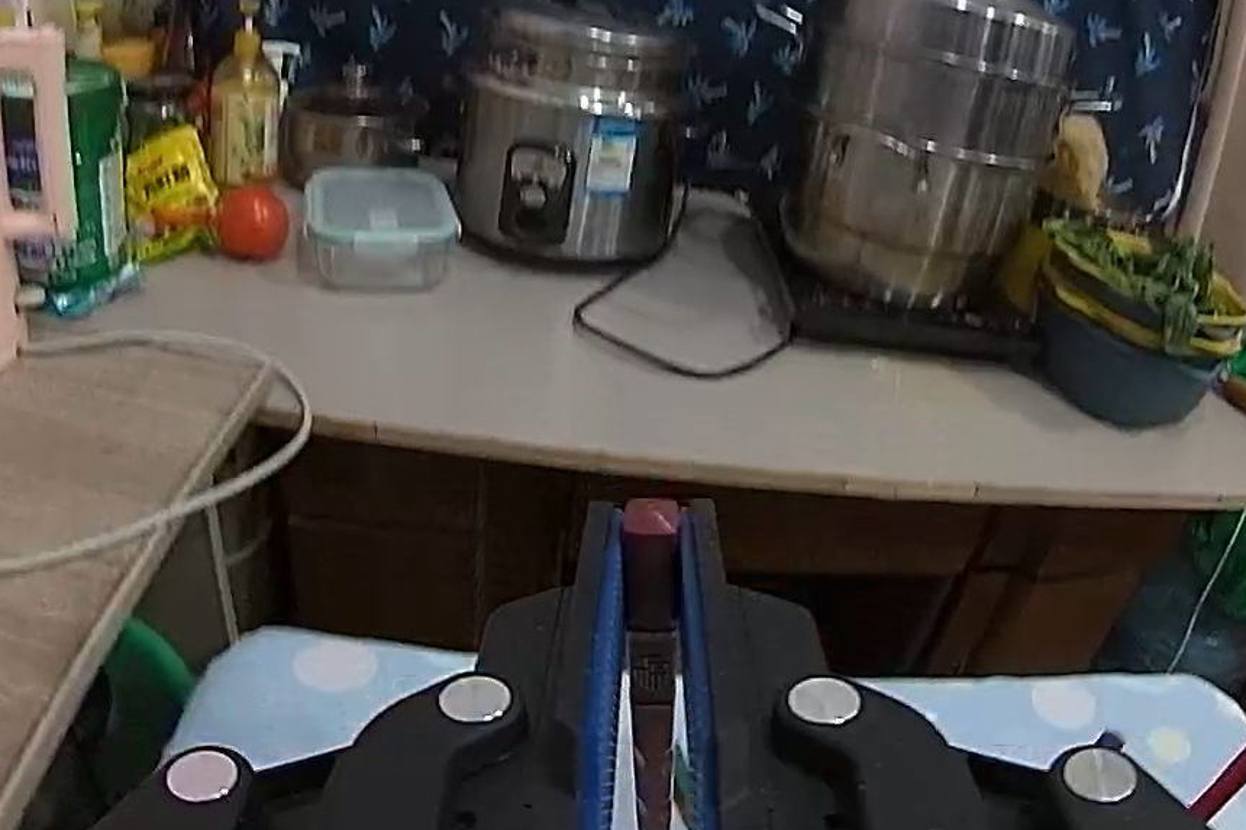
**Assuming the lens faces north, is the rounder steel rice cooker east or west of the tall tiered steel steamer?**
west

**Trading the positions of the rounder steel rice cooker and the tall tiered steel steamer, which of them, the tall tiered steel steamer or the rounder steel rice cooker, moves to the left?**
the tall tiered steel steamer

